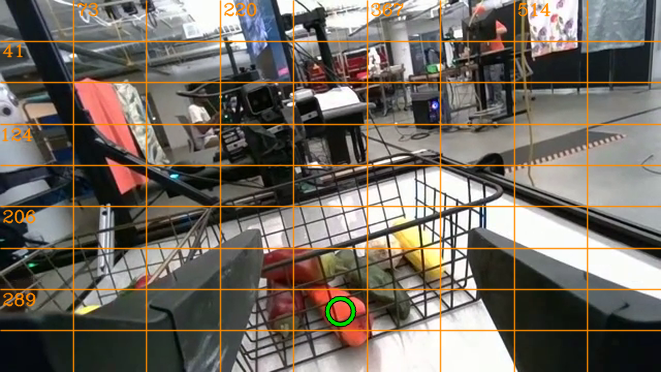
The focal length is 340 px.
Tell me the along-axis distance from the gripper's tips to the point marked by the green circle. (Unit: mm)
164
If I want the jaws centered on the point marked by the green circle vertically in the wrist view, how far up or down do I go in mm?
down: 169
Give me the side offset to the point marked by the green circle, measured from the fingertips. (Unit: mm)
left: 5
